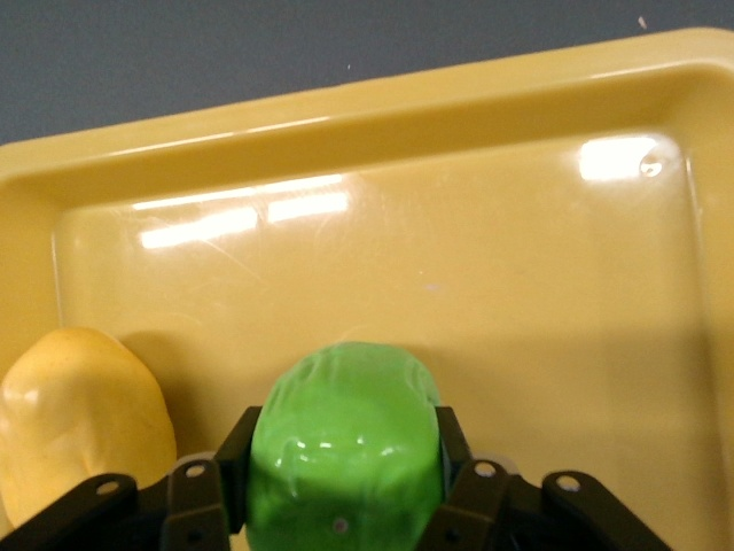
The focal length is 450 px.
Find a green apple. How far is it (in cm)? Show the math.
Location: (344, 442)
Opposite edges: (251, 446), (440, 446)
Apparent size = 440 - 251 = 189 px
Physical size ≈ 5.3 cm
Depth = focal length · physical size / apparent size = 450 · 5.3 / 189 = 12.6 cm
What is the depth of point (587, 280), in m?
0.17
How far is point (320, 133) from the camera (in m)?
0.17
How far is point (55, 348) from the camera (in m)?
0.16
